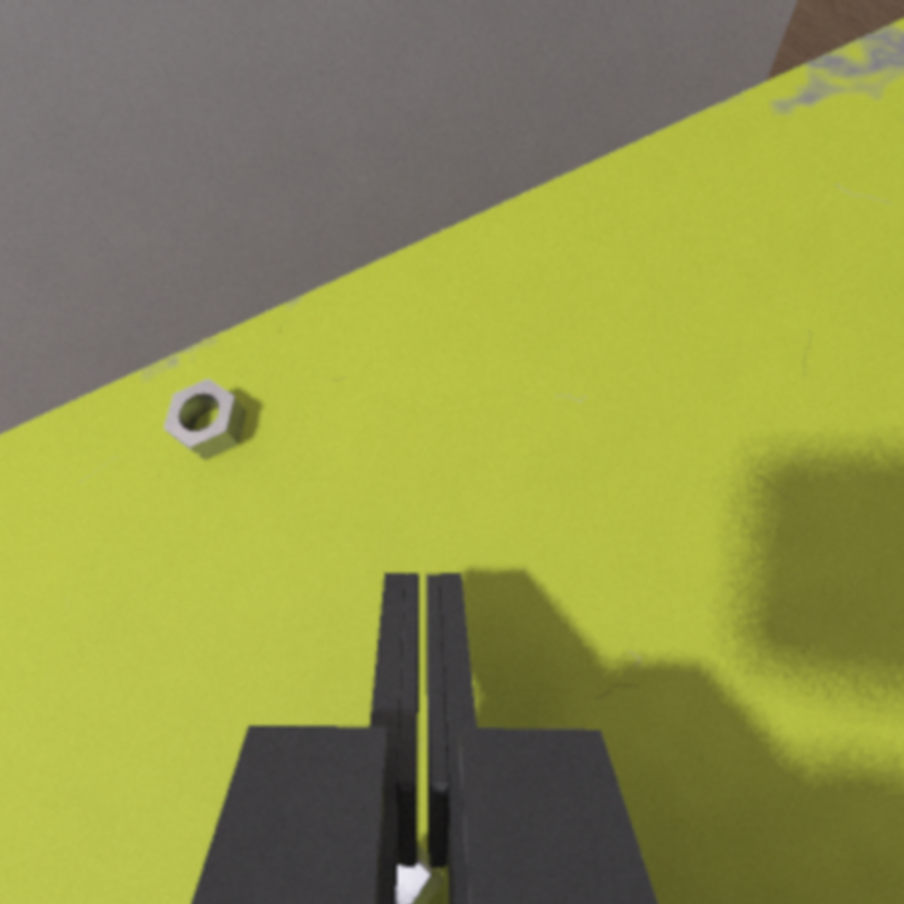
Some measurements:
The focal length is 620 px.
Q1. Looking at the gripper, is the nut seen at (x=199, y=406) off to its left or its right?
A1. left

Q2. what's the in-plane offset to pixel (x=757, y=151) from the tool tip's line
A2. 70 mm to the right; 62 mm up

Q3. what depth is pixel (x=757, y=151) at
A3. approximately 132 mm

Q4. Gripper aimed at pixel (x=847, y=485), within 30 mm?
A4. no

